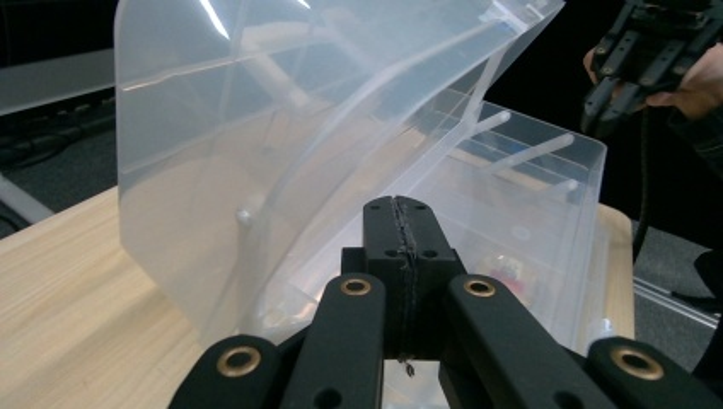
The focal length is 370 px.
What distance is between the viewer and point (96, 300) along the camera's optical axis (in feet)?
1.10

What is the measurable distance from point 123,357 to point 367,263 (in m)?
0.32

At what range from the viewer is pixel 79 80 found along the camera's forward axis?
1.48 m

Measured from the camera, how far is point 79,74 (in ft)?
4.84

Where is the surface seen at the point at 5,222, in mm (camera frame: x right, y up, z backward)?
(-1195, -59, -1234)

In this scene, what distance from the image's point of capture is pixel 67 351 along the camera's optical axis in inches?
11.75

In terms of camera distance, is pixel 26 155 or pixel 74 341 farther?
pixel 26 155

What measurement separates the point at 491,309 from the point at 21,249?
47.6cm

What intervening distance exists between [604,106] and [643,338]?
1.22 m

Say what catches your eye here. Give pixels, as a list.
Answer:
- tilted lid (282, 145)

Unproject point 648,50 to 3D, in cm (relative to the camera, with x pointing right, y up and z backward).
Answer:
(22.8, 12.3, -29.2)

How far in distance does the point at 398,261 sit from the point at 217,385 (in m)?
0.04

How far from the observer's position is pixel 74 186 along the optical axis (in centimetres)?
142.5

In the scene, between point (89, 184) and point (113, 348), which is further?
point (89, 184)

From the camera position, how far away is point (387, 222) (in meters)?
0.10

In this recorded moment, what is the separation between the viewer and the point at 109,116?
1.84 m

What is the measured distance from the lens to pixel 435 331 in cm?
8.2

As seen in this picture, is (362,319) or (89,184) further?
(89,184)
